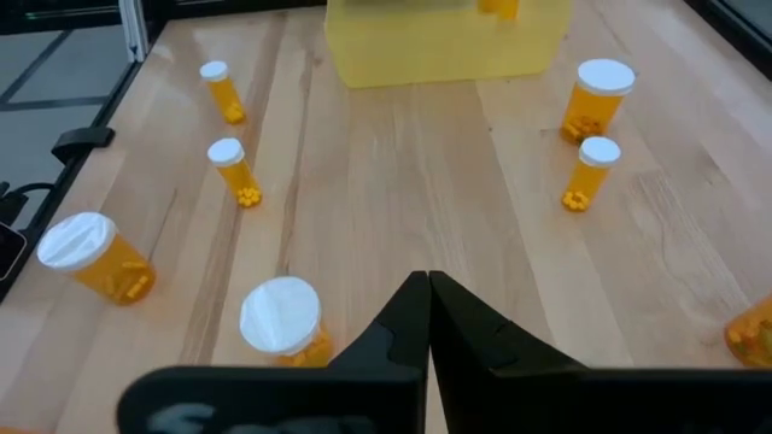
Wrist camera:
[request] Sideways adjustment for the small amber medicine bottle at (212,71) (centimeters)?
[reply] Left 18.2cm
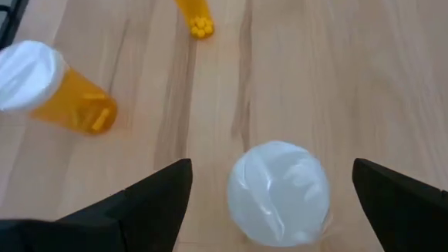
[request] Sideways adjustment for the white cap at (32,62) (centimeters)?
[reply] Left 13.6cm
